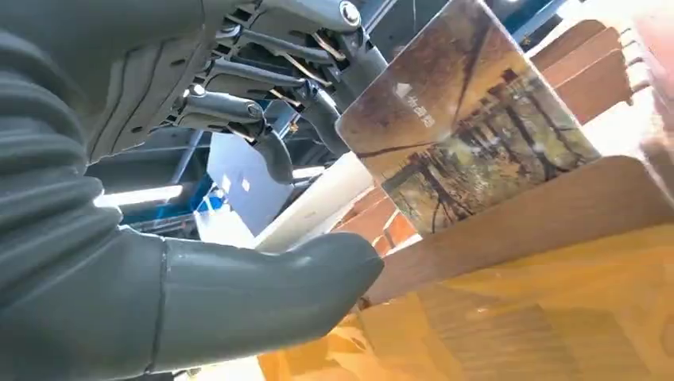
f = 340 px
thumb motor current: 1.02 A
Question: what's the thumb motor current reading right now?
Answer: 1.02 A

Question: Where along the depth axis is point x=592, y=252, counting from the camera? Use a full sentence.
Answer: From where the picture was taken, point x=592, y=252 is about 0.076 metres away.

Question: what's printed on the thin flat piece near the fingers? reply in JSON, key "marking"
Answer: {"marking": "woodland scene with trees, plus a small white arrow and white characters"}

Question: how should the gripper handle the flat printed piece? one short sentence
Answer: Pinch it lightly by the edges so it doesn't bend or get scuffed.

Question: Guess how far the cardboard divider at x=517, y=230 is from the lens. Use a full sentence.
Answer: Relative to the camera, the cardboard divider at x=517, y=230 sits at a depth of 0.086 metres.

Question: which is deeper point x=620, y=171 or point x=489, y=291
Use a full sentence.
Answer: From the camera's viewpoint, the farther of point x=620, y=171 and point x=489, y=291 is point x=489, y=291.

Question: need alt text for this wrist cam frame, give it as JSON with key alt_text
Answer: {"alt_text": "Grey robotic hand beside a flat picture panel and a taped cardboard box, seen from the wrist"}

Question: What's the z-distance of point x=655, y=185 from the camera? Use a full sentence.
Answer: The camera depth at point x=655, y=185 is 0.066 metres.

